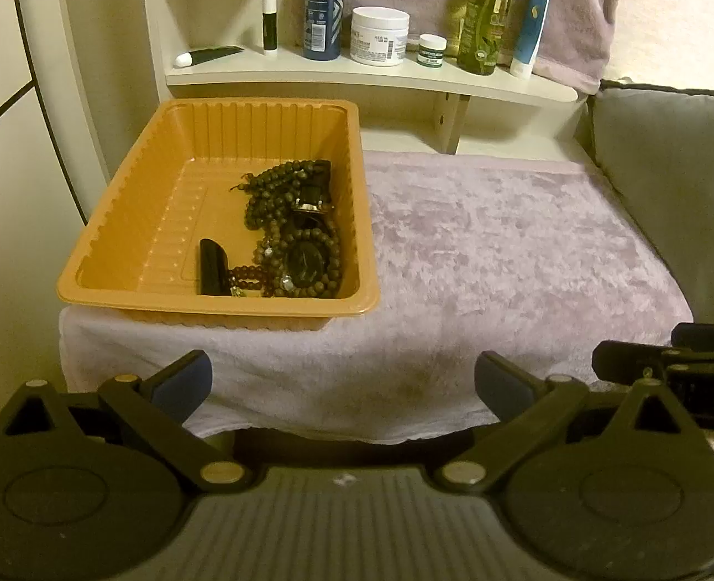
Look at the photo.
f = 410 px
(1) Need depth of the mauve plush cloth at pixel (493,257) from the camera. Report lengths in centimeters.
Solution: It's roughly 35.8 cm from the lens.
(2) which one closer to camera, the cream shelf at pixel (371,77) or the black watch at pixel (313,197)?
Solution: The black watch is closest.
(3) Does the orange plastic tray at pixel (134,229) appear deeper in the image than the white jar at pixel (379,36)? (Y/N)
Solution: N
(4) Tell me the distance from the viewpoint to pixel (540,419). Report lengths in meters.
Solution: I'd say 0.076 m.
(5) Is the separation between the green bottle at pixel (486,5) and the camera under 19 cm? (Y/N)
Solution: N
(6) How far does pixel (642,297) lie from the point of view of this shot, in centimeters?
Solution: It's 34.4 cm away.
